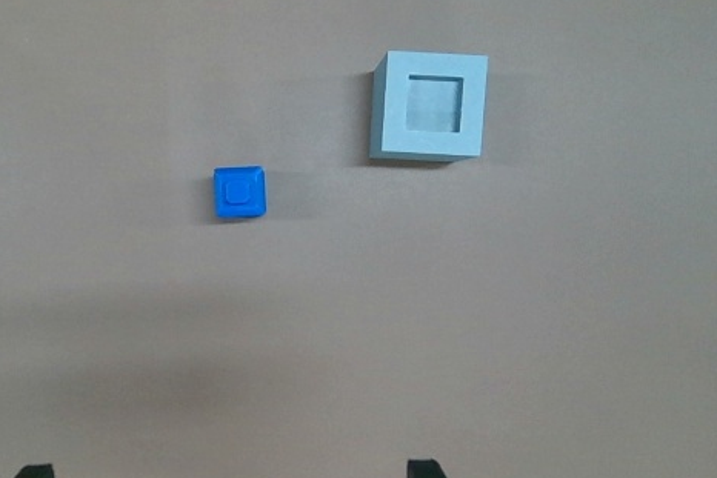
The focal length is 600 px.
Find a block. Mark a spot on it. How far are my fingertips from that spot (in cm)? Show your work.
Where the fingertips would meet: at (237, 458), depth ≈ 15.5 cm
Block: at (430, 96), depth ≈ 54.5 cm
Ahead = object depth - fingertip depth = 54.5 - 15.5 = 39.0 cm
Right of the fingertips ≈ 15.3 cm
Down from the fingertips ≈ -20.0 cm
Straight-line distance = √(ahead² + right² + down²) = √(39.0² + 15.3² + (-20.0)²) = 46.4 cm
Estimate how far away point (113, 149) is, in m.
0.621
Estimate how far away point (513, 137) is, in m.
0.616
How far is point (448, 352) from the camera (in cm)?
63.4
